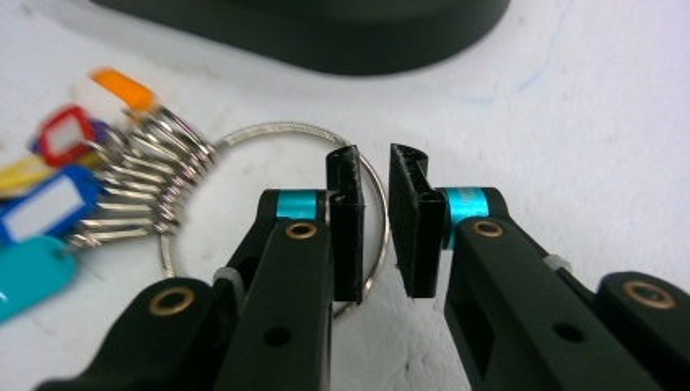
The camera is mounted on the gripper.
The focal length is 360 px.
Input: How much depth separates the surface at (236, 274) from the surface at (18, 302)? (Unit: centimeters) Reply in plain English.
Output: My estimate is 5.1 centimetres.
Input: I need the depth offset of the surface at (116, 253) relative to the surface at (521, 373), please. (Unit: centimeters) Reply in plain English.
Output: The surface at (116, 253) is 8.6 centimetres farther back.
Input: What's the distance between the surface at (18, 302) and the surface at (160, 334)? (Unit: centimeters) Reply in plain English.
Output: Straight line: 11.0 centimetres.
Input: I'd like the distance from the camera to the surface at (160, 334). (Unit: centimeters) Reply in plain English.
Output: Estimated at 5.1 centimetres.
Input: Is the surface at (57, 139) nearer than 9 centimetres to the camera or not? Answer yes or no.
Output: no
